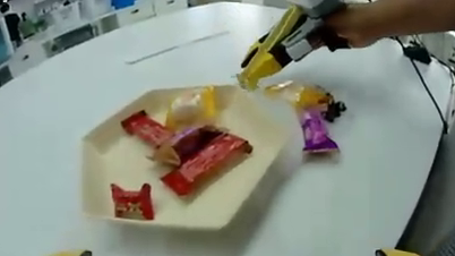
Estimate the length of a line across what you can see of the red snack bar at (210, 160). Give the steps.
Real size ≈ 8.4 cm
Edges: (170, 188), (243, 138)
Size in the image = sqrt((243 - 170)^2 + (188 - 138)^2) = 88 px
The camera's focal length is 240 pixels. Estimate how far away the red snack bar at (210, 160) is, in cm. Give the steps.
Distance from the camera = focal length * real size / size in the image = 240 * 8.4 / 88 = 22.9 cm
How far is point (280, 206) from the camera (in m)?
0.195
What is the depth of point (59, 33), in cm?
160.4
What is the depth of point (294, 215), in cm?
18.7
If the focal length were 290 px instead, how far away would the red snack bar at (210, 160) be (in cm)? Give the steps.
Distance from the camera = focal length * real size / size in the image = 290 * 8.4 / 88 = 27.7 cm
